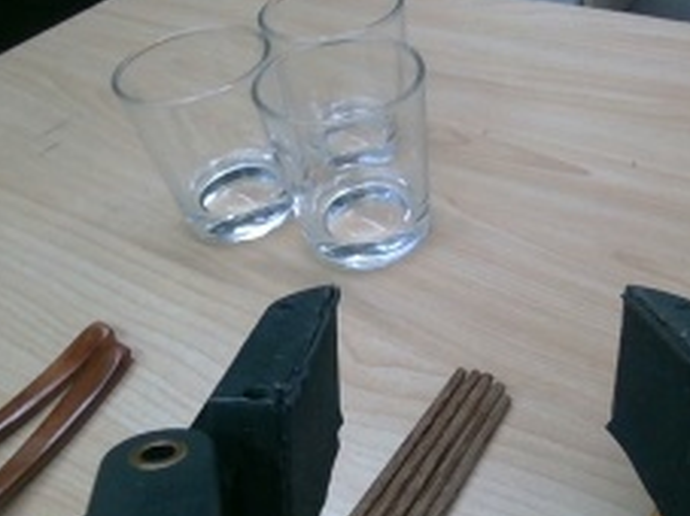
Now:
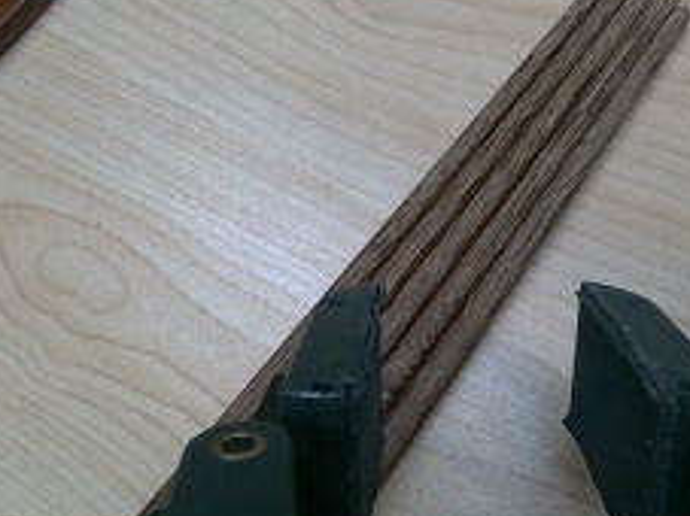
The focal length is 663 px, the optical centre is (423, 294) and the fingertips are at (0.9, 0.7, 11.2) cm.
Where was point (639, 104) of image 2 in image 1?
[479, 463]
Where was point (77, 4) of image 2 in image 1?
[126, 395]
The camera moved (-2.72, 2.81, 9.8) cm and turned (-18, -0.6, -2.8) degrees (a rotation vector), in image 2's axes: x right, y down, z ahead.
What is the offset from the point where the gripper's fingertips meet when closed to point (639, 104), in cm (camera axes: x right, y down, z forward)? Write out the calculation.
In image 1: (479, 463)
Lens distortion: small
Corrected for the turn = (479, 463) rotated by (18, 0.6, 2.8) degrees = (481, 254)
Shift in x = 481 - 639 = -158 px
Pixels from centre = 481 - 423 = 58 px
Depth = (focal length × move right - pixels from centre × move ahead) / shift = (663 × (-2.72) - 58 × 9.8) / (-158) = (-1803.36 - 568.4) / (-158) = -2371.76 / (-158) = 15.0 cm
Right of the camera = (x - centre x) × depth / focal length = (639 - 423) × 15.0 / 663 = 4.9 cm
Down from the camera = (y - centre y) × depth / focal length = (104 - 294) × 15.0 / 663 = -4.3 cm
Offset = (right, down, depth) - fingertips = (4.9, -4.3, 15.0) - (0.9, 0.7, 11.2) = (4.0, -5.0, 3.8) cm
Would the fingertips close on that exact spot? no
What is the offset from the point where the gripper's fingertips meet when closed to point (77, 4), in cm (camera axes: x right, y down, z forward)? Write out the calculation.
In image 1: (126, 395)
Lens distortion: small
Corrected for the turn = (126, 395) rotated by (18, 0.6, 2.8) degrees = (133, 170)
Shift in y = 170 - 4 = 166 px
Pixels from centre = 170 - 294 = -124 px
Depth = (focal length × move down - pixels from centre × move ahead) / shift = (663 × 2.81 - (-124) × 9.8) / 166 = (1863.03 - (-1215.2)) / 166 = 3078.23 / 166 = 18.5 cm
Right of the camera = (x - centre x) × depth / focal length = (77 - 423) × 18.5 / 663 = -9.7 cm
Down from the camera = (y - centre y) × depth / focal length = (4 - 294) × 18.5 / 663 = -8.1 cm
Offset = (right, down, depth) - fingertips = (-9.7, -8.1, 18.5) - (0.9, 0.7, 11.2) = (-10.6, -8.8, 7.3) cm
Would the fingertips close on that exact spot? no
